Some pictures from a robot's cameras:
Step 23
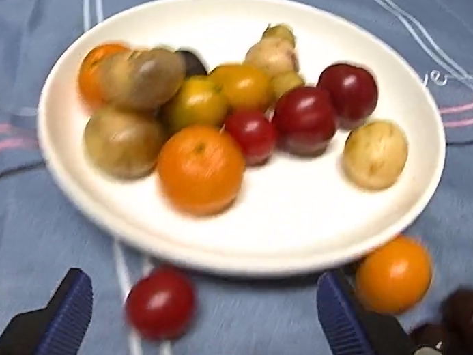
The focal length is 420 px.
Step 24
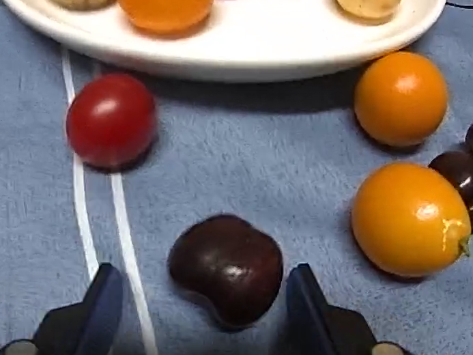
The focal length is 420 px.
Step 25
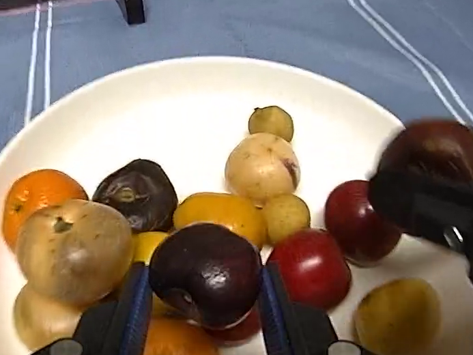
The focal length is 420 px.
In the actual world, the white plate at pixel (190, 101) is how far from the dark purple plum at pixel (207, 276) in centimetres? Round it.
17 cm
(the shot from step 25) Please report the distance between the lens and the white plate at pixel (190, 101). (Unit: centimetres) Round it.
26 cm
